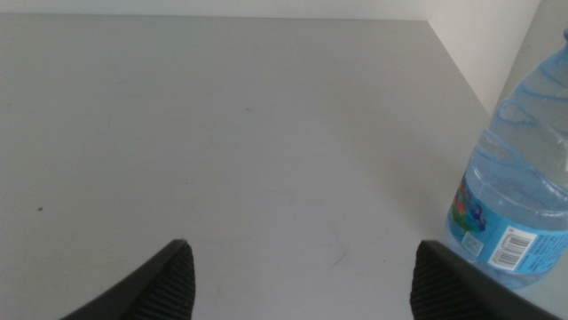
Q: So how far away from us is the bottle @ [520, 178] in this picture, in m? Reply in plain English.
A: The camera sees the bottle @ [520, 178] at a depth of 0.195 metres.
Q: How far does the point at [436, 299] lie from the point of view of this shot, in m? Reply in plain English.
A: In camera coordinates, the point at [436, 299] has a depth of 0.101 metres.
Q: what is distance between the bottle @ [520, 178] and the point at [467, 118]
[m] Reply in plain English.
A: Straight-line distance, the bottle @ [520, 178] to the point at [467, 118]: 0.205 metres.
